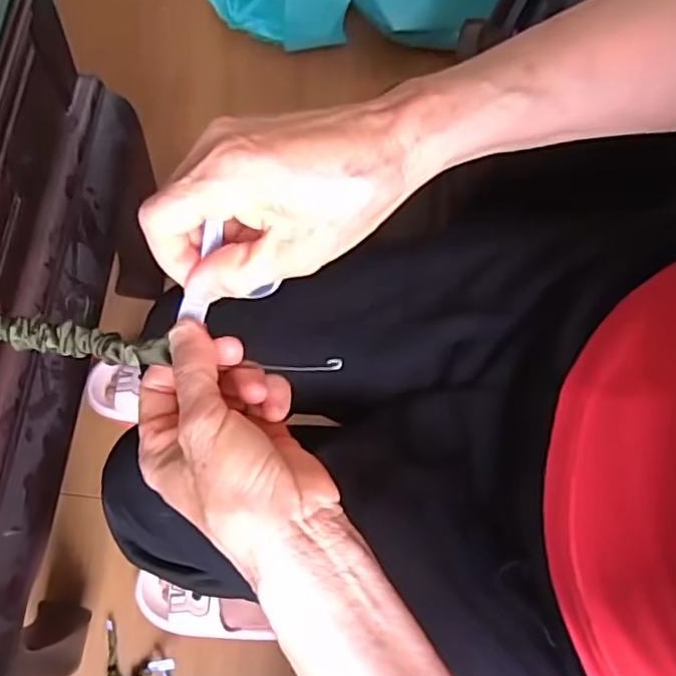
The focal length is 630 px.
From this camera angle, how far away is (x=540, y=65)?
287mm

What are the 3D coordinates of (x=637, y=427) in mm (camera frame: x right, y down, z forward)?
(138, 45, 330)

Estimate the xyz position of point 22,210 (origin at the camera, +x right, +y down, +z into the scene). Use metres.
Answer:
(-0.249, -0.100, 0.468)

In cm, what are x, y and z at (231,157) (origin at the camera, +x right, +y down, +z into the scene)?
(-4.4, -7.0, 25.2)

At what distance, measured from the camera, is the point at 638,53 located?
29.4cm

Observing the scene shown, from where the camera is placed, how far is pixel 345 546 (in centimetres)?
25.6

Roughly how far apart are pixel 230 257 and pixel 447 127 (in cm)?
10.3

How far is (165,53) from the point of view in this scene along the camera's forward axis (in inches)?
45.18

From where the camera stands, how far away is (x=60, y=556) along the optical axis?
78.6 centimetres

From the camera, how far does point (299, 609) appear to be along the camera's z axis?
0.236 metres

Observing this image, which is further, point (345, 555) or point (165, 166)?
point (165, 166)

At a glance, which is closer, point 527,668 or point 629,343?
point 629,343

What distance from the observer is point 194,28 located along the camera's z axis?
1148 mm

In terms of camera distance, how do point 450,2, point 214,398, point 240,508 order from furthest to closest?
point 450,2 > point 214,398 > point 240,508

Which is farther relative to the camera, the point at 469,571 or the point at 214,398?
the point at 469,571

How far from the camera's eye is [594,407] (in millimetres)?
349

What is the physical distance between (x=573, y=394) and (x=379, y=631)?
0.178 m

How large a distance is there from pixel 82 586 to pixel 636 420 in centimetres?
72.5

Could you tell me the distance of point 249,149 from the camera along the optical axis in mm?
255

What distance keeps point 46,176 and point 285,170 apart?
1.097 feet

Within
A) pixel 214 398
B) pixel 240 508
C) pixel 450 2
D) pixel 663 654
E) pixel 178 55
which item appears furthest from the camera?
pixel 178 55

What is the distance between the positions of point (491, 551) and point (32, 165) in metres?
0.428

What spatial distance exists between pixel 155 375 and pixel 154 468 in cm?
5.1
